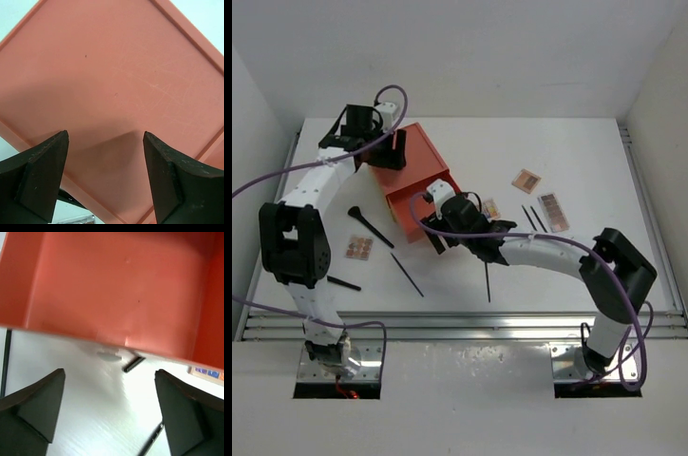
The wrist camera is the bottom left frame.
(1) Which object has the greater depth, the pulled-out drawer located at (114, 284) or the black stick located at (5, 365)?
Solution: The black stick
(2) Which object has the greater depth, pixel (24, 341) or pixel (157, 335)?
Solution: Pixel (24, 341)
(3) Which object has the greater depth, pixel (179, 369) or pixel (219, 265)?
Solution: Pixel (179, 369)
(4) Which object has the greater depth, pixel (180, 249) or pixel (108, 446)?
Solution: Pixel (108, 446)
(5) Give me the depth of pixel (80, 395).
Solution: 24.7 centimetres
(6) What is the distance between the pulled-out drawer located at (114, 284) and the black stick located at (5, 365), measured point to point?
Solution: 17.9 centimetres
